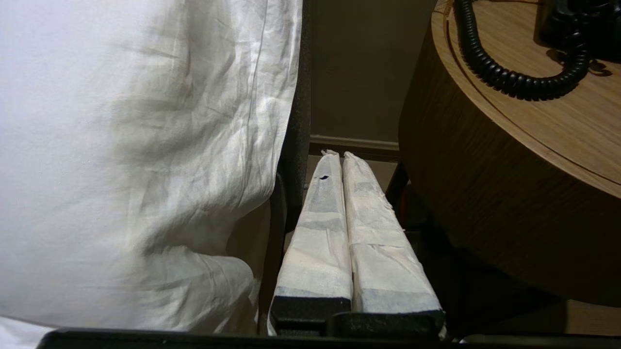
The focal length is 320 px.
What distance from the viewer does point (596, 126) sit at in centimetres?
25.4

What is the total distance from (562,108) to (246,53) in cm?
27.2

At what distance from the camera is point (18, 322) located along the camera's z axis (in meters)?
0.17

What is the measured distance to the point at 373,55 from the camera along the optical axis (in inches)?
26.73

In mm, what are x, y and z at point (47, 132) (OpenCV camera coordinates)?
(-136, -23, 160)

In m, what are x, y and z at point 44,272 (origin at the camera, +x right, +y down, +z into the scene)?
(-0.134, 0.047, 0.156)

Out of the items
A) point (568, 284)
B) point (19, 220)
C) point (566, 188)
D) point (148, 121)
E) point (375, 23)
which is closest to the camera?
point (19, 220)

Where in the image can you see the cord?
(514, 82)

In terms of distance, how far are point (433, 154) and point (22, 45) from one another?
33.3 centimetres

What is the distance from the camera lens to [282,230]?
0.51 m

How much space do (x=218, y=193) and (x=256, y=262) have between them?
0.22 meters

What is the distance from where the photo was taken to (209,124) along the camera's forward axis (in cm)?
22.9

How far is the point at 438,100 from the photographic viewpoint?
30.1cm

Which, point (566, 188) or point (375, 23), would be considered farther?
point (375, 23)

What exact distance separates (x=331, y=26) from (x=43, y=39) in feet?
1.78

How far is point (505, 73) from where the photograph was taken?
0.27 metres

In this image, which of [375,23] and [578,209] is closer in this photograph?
[578,209]

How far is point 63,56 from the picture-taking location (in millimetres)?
171
